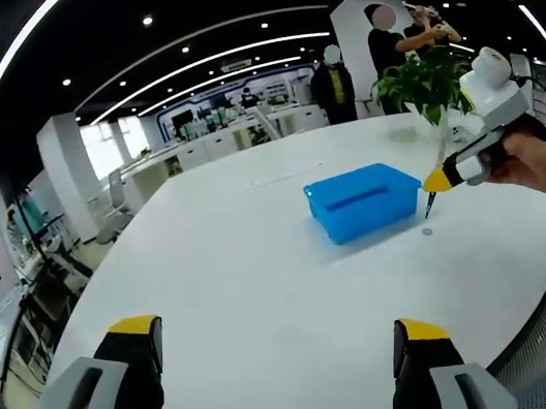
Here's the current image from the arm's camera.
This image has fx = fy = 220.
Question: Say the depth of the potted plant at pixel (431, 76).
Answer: 438 mm

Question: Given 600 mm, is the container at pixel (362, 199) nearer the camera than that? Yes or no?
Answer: Yes

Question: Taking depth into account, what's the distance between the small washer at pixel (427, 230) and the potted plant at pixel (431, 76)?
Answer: 520 mm

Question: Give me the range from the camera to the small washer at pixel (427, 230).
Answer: 262 mm

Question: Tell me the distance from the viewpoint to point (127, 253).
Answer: 473 mm

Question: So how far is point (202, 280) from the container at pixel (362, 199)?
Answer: 312 mm

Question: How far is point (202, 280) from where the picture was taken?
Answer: 315 mm

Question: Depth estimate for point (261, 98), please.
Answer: 4924 mm

